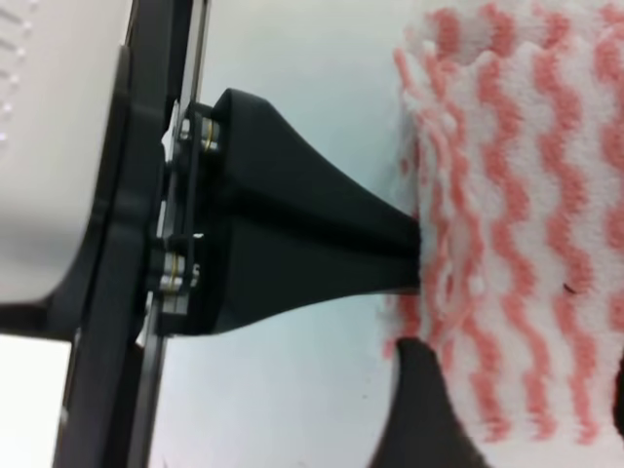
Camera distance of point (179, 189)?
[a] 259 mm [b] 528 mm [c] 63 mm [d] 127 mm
d

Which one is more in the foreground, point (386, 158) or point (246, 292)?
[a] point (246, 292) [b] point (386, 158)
a

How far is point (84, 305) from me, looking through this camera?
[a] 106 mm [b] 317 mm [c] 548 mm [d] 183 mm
a

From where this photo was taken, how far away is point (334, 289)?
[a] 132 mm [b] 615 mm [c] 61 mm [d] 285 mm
a

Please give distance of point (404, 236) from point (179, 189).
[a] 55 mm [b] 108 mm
a

